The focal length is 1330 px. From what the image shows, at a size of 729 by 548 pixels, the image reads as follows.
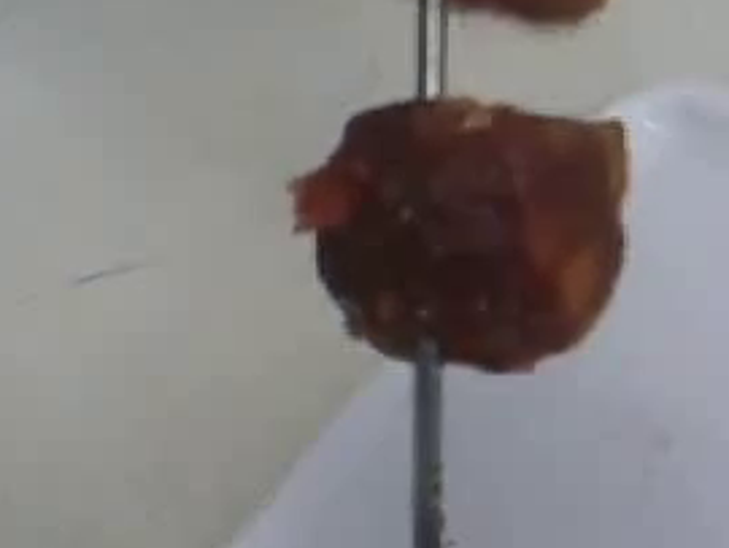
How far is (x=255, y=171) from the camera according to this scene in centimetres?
51.1

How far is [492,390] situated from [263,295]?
13.0cm

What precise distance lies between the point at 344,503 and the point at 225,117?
0.788ft

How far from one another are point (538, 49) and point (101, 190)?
0.810 ft

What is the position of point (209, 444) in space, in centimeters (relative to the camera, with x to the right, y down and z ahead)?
(-5.0, 5.5, 42.6)

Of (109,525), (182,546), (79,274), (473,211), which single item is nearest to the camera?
(473,211)

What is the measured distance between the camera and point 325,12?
54.8 cm

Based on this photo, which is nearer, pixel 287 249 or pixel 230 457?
pixel 230 457

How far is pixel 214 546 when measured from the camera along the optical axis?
15.42 inches

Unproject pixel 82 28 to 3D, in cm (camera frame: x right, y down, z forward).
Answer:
(-15.3, -13.2, 74.0)

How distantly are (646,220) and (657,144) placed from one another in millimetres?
26

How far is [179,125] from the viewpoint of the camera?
1.908ft

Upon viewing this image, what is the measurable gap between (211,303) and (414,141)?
1.242 feet

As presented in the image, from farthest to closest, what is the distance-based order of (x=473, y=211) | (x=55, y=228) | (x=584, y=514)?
(x=55, y=228), (x=584, y=514), (x=473, y=211)

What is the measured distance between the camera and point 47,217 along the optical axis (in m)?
0.63

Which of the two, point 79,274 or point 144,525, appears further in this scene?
point 79,274

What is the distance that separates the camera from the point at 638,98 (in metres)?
0.37

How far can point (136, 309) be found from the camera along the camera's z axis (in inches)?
20.22

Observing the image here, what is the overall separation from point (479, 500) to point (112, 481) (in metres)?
0.17

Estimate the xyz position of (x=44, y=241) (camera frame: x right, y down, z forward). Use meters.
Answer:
(-0.145, -0.014, 0.610)

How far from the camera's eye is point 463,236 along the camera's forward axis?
0.332 ft

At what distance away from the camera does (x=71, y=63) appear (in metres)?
0.72

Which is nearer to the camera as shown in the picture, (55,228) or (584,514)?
(584,514)
